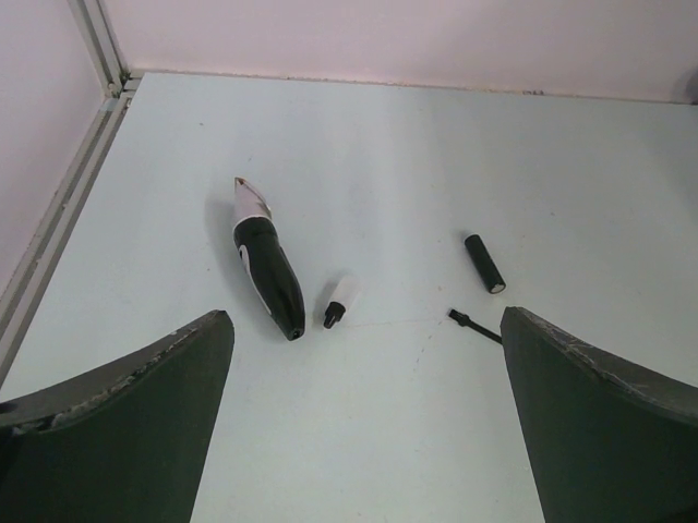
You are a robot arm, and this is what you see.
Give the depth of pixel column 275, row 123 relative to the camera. Approximately 24.0 inches
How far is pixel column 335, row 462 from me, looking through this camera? Approximately 14.3 inches
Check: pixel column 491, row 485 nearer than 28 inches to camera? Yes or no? Yes
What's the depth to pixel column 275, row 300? Approximately 16.3 inches
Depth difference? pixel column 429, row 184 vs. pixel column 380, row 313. Approximately 4.4 inches
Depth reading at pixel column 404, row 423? Approximately 15.1 inches
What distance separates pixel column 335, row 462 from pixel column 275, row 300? Approximately 5.6 inches
